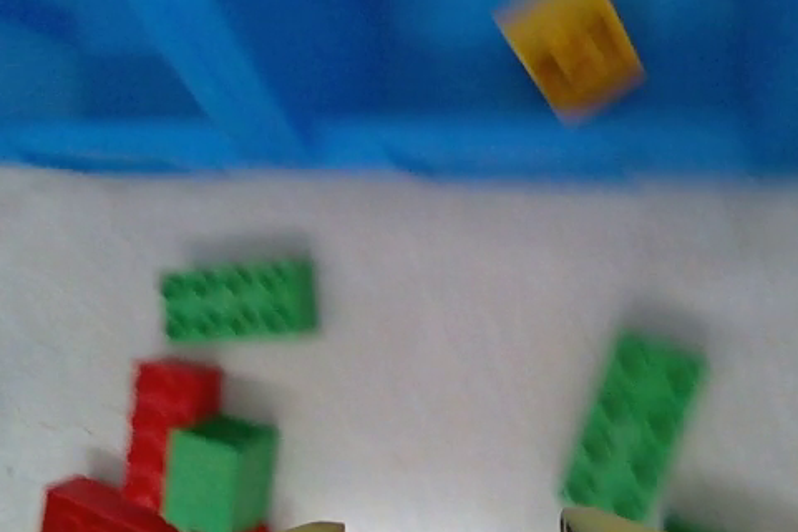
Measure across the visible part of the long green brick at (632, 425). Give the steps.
True size ≈ 3.0 cm
Edges: (589, 410), (678, 442)
Size in pixels = sqrt((678 - 589)^2 + (442 - 410)^2) = 95 px
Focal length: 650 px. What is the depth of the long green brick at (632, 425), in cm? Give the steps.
Distance from the camera = focal length * true size / size in pixels = 650 * 3.0 / 95 = 20.5 cm
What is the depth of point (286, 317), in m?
0.253
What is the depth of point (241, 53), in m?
0.164
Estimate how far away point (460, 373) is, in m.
0.251
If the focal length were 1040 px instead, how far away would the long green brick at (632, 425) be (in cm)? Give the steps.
Distance from the camera = focal length * true size / size in pixels = 1040 * 3.0 / 95 = 32.8 cm
